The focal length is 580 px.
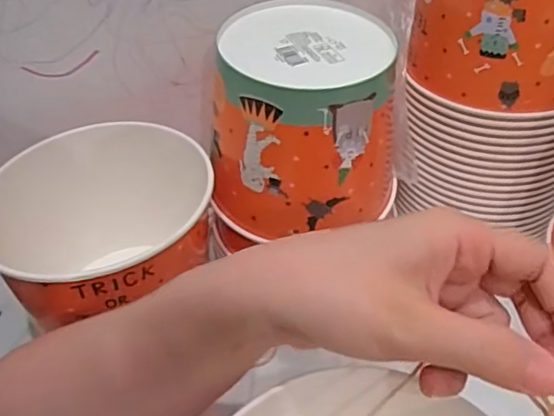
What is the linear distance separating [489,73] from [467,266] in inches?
9.00

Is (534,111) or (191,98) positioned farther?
(191,98)

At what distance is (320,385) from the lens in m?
0.31

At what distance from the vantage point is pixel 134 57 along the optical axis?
0.49 m

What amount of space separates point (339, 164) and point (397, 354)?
193 mm

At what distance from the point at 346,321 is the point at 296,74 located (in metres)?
0.21

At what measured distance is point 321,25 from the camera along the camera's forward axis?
17.24 inches

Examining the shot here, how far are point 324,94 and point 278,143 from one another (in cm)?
5.0

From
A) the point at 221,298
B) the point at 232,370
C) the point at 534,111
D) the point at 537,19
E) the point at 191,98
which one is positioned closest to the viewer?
the point at 221,298

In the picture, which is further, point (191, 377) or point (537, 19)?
point (537, 19)

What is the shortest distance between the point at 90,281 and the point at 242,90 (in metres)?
0.15

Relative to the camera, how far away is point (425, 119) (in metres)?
0.48

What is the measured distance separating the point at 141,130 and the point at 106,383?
231 millimetres

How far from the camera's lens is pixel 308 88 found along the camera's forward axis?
367 mm

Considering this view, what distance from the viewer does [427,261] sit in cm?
24.2

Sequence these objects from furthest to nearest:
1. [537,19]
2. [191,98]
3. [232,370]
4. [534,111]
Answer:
[191,98] → [534,111] → [537,19] → [232,370]

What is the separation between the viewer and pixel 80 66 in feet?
1.58

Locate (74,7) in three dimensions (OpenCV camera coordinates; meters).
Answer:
(-0.160, -0.159, 0.449)

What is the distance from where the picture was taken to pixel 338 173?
41.0 centimetres

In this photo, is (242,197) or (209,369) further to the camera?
(242,197)

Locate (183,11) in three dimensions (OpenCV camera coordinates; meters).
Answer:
(-0.079, -0.168, 0.481)

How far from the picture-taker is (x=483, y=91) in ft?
1.41

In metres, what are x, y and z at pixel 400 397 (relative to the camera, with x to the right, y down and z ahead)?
(0.063, 0.094, 0.310)
